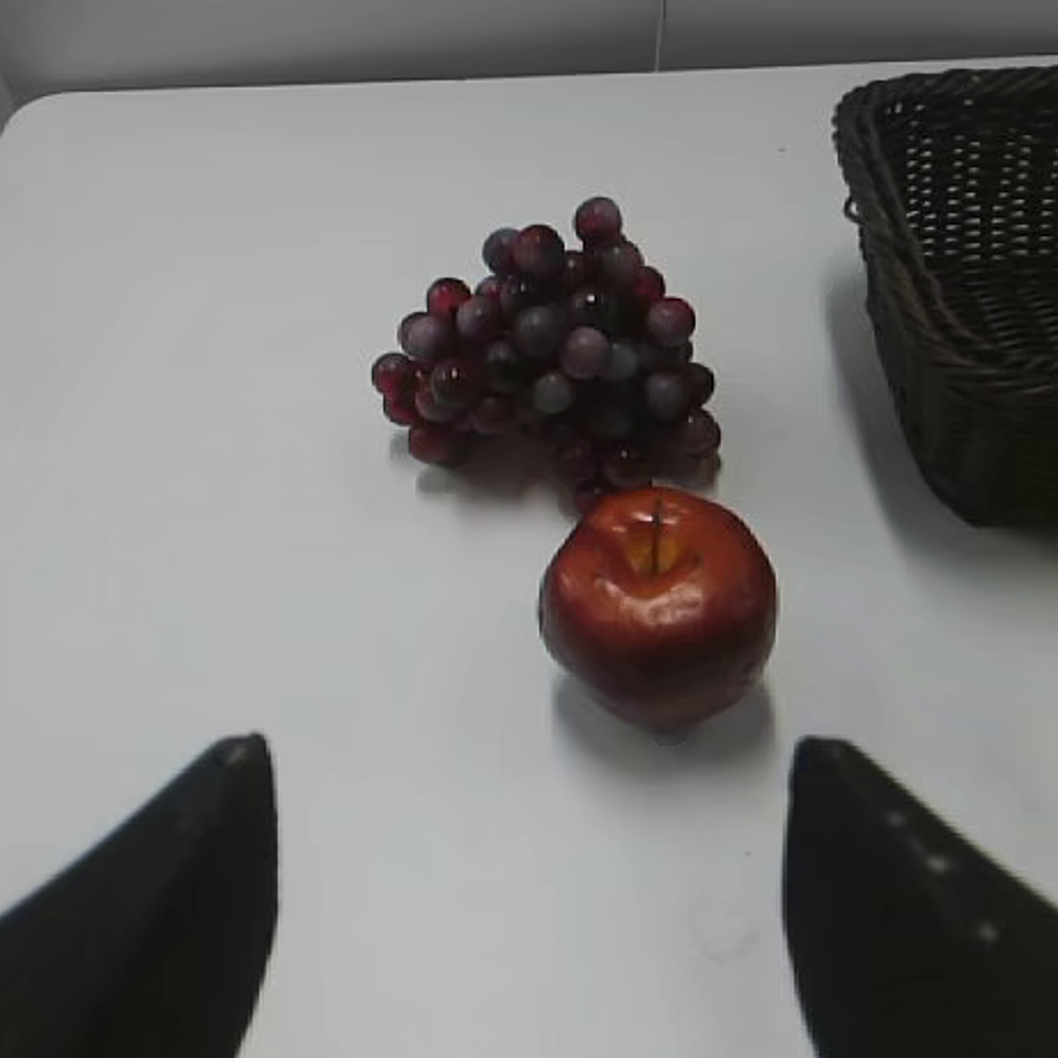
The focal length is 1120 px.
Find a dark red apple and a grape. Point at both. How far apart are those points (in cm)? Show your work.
Dark red apple: at (657, 607), depth ~ 33.7 cm
Grape: at (554, 354), depth ~ 43.4 cm
Difference across the image ~ 9.4 cm
Depth difference = 43.4 - 33.7 = 9.7 cm
Distance = sqrt(difference across the image**2 + depth difference**2) = sqrt(9.4**2 + 9.7**2) = 13.5 cm
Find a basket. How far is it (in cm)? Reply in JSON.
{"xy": [1054, 301], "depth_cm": 50.7}
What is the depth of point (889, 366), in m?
0.475
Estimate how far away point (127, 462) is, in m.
0.481
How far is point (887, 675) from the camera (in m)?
0.403
